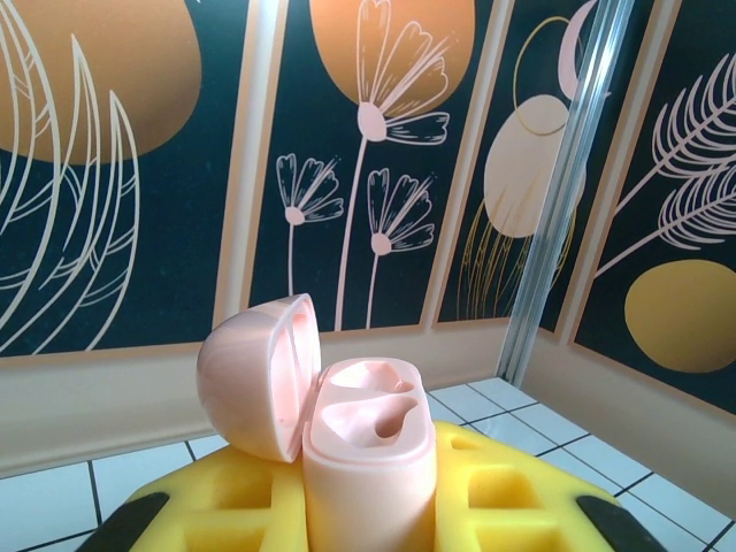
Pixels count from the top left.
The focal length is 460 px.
* **the spot at (604, 60) distance to camera:** 0.78 meters.
* **3D distance between the spot at (335, 230) and the spot at (604, 60):** 0.58 meters.
* **distance between the spot at (173, 355) and the spot at (584, 158):** 0.76 meters.
* **depth to the spot at (446, 77):** 0.64 meters.
* **the spot at (391, 225) distance from lens:** 0.67 meters.
* **depth reading for the spot at (173, 355):** 0.54 meters.
* **measured distance the spot at (446, 77) to the spot at (391, 225):** 0.22 meters.
* **nearer the camera, the spot at (335, 230) or the spot at (612, 234):** The spot at (335, 230).
